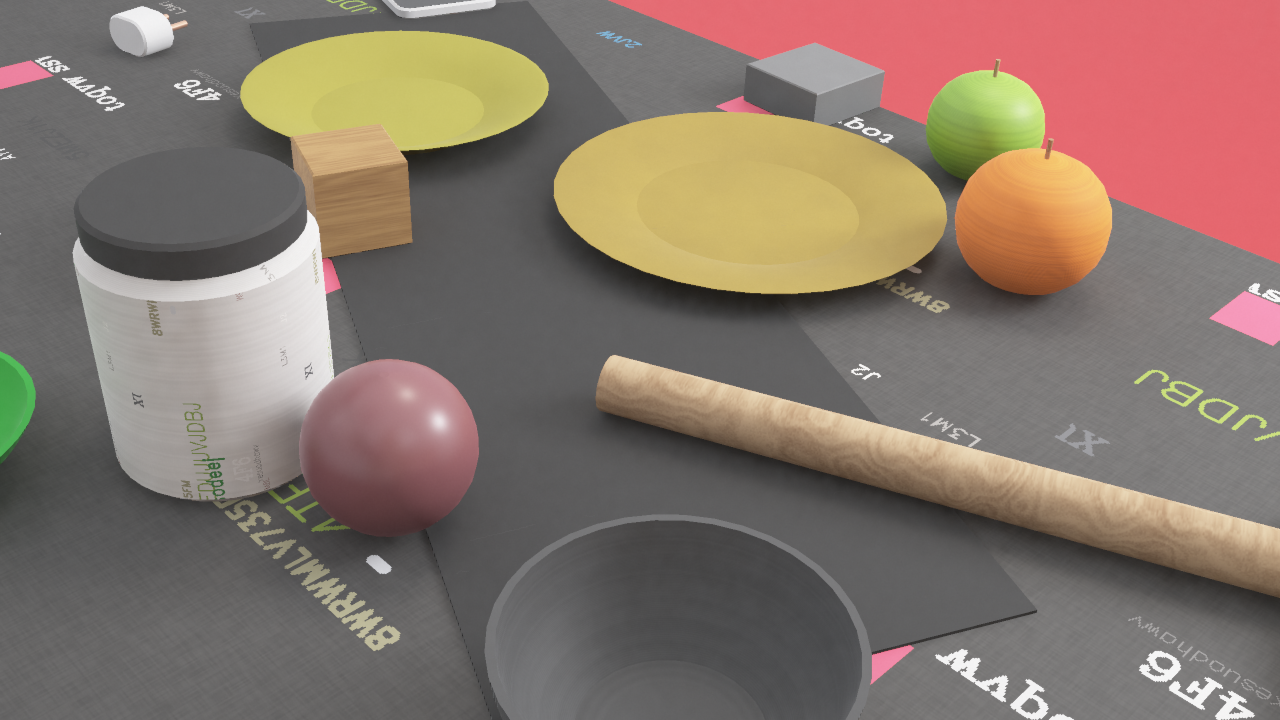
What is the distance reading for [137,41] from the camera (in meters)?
0.90

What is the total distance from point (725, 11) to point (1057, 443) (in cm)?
279.7

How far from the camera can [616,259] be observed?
2.212 feet

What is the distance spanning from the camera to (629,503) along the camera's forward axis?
542 millimetres

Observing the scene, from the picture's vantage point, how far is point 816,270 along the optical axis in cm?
68.1

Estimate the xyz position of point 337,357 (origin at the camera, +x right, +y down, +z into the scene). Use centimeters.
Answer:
(-13.9, -0.1, 62.1)

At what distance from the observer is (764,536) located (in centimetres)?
45.7

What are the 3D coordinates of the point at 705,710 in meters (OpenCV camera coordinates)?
(0.022, 0.116, 0.449)

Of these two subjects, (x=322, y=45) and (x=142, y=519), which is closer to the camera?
(x=142, y=519)

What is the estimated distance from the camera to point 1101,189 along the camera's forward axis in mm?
664

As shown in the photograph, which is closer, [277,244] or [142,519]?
[277,244]

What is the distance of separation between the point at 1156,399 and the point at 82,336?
0.50 meters

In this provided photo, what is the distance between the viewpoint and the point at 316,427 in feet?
1.60

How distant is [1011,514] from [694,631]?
14.4cm

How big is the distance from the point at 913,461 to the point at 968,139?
11.43 inches

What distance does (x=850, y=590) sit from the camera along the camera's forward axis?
50.5 cm

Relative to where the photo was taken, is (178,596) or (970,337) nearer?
(178,596)
